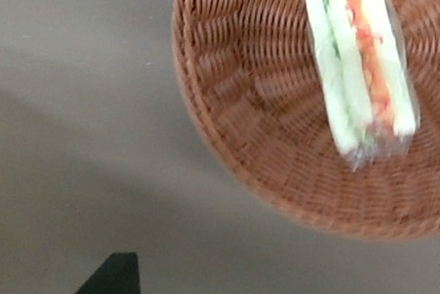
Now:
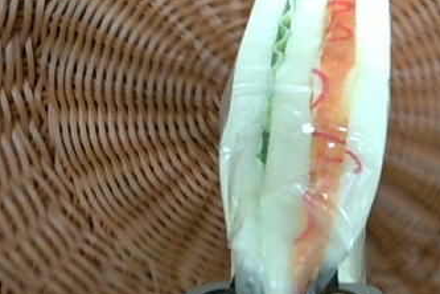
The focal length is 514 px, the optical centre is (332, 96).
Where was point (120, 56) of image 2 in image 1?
[289, 36]
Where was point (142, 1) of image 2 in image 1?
[293, 0]
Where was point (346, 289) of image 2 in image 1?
on the gripper
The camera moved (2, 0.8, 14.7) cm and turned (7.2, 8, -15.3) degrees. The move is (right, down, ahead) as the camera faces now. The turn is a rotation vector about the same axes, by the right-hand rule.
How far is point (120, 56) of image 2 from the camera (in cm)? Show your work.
Same point in image 1: (289, 36)
Lens distortion: small
With the camera's turn undone = (289, 36) rotated by (-7.2, -8, 15.3) degrees = (226, 81)
Parallax in x = 226 − 120 = 106 px
Pixels from centre = 226 − 332 = -106 px
Depth = (focal length × move right − pixels from centre × move ahead) ÷ parallax = (514 × 2 − (-106) × 14.7) ÷ 106 = (1028 − (-1558.2)) ÷ 106 = 2586.2 ÷ 106 = 24.4 cm
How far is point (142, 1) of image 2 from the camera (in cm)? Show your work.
Same point in image 1: (293, 0)
Lens distortion: small
With the camera's turn undone = (293, 0) rotated by (-7.2, -8, 15.3) degrees = (240, 48)
Parallax in x = 240 − 142 = 98 px
Pixels from centre = 240 − 332 = -92 px
Depth = (focal length × move right − pixels from centre × move ahead) ÷ parallax = (514 × 2 − (-92) × 14.7) ÷ 98 = (1028 − (-1352.4)) ÷ 98 = 2380.4 ÷ 98 = 24.3 cm
